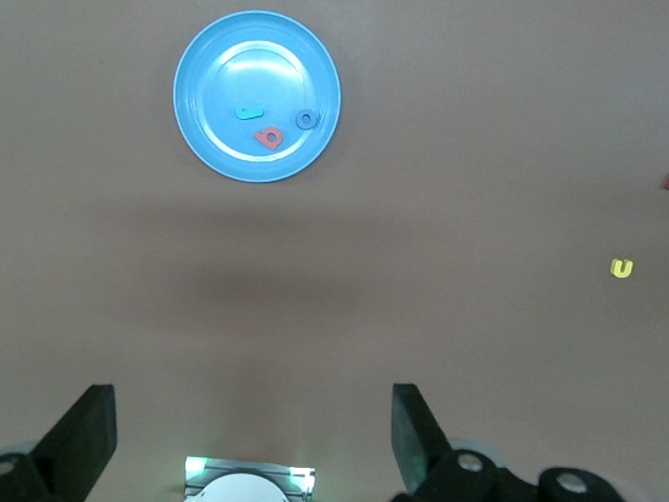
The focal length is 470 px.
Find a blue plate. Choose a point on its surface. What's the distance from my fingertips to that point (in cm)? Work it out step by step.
Where the fingertips would meet: pixel (255, 393), depth ≈ 16.4 cm
Blue plate: pixel (255, 84), depth ≈ 56.6 cm
Forward = object depth - fingertip depth = 56.6 - 16.4 = 40.2 cm
Right of the fingertips ≈ -2.6 cm
Down from the fingertips ≈ -22.1 cm
Distance = √(forward² + right² + down²) = √(40.2² + (-2.6)² + (-22.1)²) = 45.9 cm
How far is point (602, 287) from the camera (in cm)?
63.5
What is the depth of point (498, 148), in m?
0.591
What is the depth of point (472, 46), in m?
0.562
